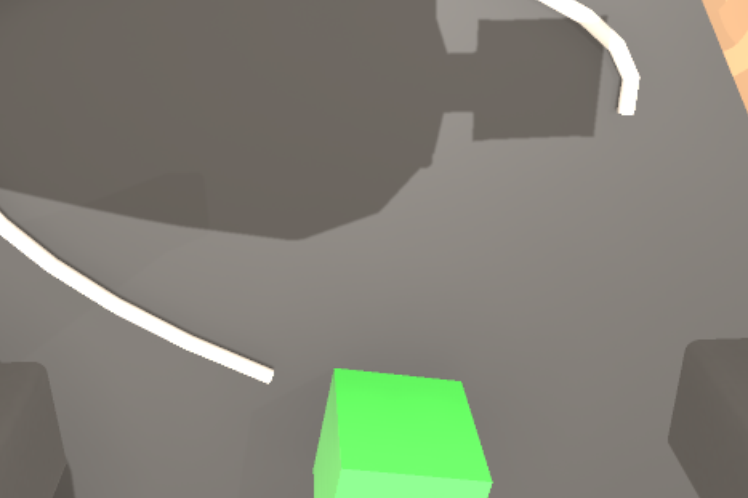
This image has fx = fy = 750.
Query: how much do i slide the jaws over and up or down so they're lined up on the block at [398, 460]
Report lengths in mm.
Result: 13 to the right, then 87 down
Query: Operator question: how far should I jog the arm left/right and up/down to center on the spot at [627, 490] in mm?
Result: 92 to the right, then 138 down
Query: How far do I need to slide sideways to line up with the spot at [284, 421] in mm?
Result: 18 to the left
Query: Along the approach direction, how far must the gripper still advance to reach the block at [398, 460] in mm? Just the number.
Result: 78
